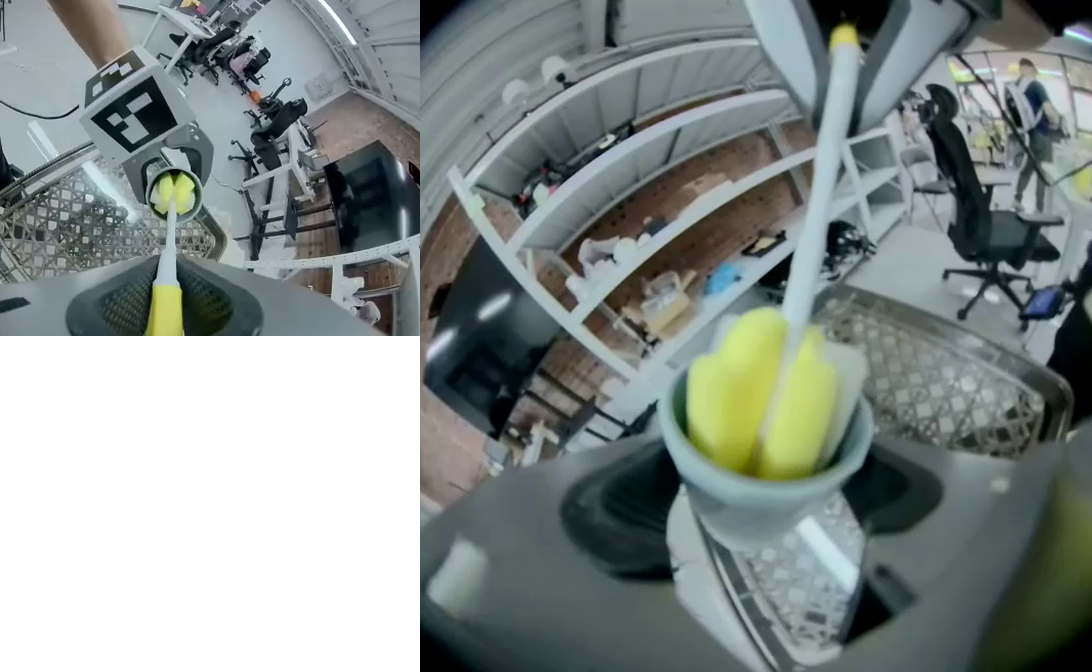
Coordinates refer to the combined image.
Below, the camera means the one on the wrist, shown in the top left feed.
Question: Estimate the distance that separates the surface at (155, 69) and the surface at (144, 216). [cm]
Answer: 43.9

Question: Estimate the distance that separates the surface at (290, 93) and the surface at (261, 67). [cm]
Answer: 104.2

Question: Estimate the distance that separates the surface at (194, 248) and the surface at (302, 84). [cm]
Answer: 475.1

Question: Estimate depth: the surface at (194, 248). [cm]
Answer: 50.4

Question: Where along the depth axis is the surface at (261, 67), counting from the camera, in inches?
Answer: 142.4

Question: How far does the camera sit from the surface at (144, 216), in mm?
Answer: 429

